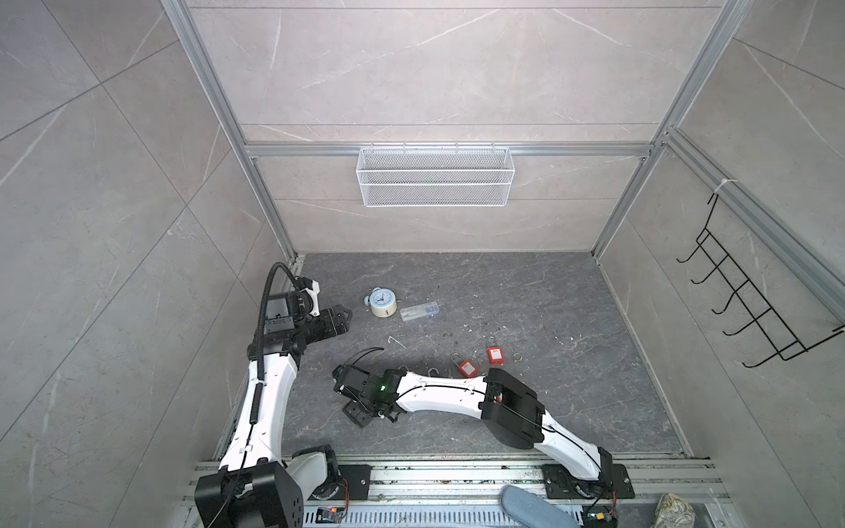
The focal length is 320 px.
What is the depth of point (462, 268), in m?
1.190
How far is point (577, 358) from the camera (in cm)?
96.2
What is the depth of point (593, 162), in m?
0.994
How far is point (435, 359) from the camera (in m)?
0.961
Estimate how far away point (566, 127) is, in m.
0.905
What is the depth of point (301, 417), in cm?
85.2
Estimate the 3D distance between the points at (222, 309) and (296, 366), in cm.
45.5
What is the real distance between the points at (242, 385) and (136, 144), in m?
0.667
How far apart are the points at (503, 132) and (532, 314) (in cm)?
57.1
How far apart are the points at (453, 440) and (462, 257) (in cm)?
64.7
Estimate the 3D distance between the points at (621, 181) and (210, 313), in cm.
127.1
